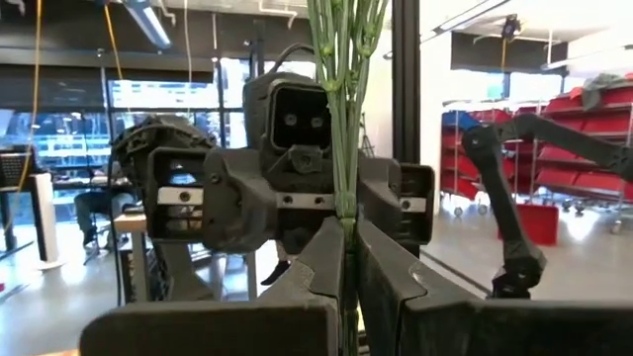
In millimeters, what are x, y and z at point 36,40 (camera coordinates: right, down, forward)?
(-3129, -1556, 3502)

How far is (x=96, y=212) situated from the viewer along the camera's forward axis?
3.248m

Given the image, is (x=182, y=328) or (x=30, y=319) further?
(x=30, y=319)

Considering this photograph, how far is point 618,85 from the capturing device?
3.571 meters

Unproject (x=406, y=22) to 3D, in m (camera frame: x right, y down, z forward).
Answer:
(0.132, -0.242, 0.486)

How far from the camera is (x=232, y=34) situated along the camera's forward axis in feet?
13.832

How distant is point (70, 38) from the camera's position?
11.904 ft

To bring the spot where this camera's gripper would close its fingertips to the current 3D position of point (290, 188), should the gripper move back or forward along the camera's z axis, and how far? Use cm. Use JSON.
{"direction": "forward", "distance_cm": 9.2}

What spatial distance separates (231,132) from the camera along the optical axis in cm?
411.3

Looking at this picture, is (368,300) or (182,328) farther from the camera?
(368,300)

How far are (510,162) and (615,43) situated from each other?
2077mm

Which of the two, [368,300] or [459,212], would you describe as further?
[459,212]

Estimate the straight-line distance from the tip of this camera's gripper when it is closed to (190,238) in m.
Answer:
0.118

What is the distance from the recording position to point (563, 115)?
4168 mm

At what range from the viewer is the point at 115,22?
12.290ft

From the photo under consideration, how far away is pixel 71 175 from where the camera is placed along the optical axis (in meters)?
3.482

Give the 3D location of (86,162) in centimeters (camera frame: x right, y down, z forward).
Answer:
(-268.3, -21.2, 365.0)

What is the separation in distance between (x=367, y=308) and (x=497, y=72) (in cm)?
573.3

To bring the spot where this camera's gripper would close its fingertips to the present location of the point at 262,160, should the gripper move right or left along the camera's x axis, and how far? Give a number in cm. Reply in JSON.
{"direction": "left", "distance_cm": 4.5}

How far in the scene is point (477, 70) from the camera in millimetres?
4802

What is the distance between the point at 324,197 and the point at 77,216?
3.910 meters

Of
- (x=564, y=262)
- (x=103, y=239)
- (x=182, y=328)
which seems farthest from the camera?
(x=103, y=239)

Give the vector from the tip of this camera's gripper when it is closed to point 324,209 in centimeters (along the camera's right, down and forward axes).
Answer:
(-0.7, -0.1, 9.3)

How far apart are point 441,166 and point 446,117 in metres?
0.711

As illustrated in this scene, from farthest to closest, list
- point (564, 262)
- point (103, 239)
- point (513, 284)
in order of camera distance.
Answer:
point (103, 239), point (564, 262), point (513, 284)

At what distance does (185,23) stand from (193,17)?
0.167m

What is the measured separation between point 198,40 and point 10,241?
3.070 metres
